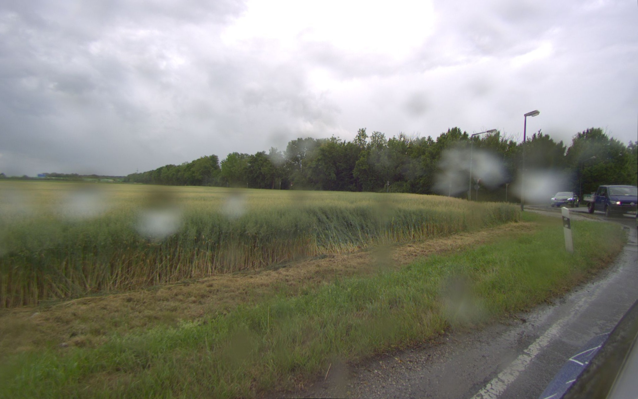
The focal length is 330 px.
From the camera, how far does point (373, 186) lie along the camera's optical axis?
7060 cm

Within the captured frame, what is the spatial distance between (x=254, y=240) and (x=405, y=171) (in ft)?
203

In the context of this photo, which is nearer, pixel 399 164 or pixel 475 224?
pixel 475 224

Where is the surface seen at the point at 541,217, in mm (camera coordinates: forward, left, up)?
(16742, -11497, -1093)

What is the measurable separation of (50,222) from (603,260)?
10.7m

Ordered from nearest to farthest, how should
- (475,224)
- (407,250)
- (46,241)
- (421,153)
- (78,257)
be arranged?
(46,241)
(78,257)
(407,250)
(475,224)
(421,153)

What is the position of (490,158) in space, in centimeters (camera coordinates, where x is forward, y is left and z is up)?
(5032, -2687, 544)

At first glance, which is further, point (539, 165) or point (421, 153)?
point (421, 153)

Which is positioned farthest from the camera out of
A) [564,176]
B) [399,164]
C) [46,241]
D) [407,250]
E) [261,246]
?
[399,164]

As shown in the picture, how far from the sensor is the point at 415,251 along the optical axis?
8.69m

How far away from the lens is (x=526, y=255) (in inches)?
241

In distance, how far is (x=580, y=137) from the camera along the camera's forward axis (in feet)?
161

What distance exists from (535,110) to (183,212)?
2201cm

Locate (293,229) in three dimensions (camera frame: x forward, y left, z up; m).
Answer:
(7.96, 0.50, -0.79)

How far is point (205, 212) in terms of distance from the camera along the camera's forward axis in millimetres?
7317

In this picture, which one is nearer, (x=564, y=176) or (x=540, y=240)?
(x=540, y=240)

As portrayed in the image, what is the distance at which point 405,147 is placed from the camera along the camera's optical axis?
2800 inches

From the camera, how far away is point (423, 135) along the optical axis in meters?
68.9

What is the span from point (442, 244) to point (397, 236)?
1.36 metres

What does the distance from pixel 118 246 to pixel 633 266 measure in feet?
33.1

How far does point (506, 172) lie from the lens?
4878cm

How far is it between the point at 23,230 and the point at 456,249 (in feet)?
27.9

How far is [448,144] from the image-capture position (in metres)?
55.1
